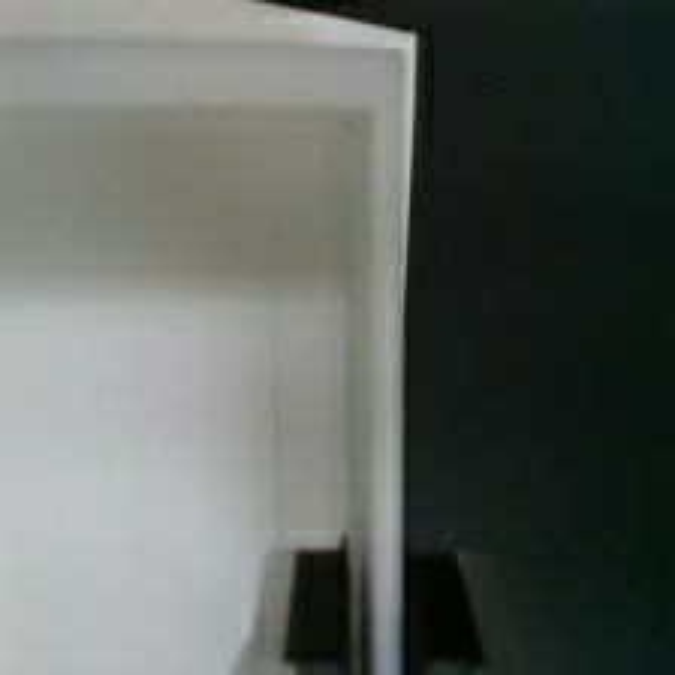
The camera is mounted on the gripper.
- depth from camera for pixel (552,351)
- 0.195 metres.
- Which lies at a shorter distance from the camera: pixel (185,423) or pixel (453,248)?
- Pixel (185,423).
- What's the camera's distance to pixel (613,384)?
- 0.200 metres.
- How far does the camera sit from pixel (643,429)?
- 0.204 metres.
- Figure out whether pixel (441,378) or pixel (263,402) is nearer the camera.
- Pixel (263,402).
- How far does pixel (185,423) sit from pixel (453,248)?
- 0.106 metres.
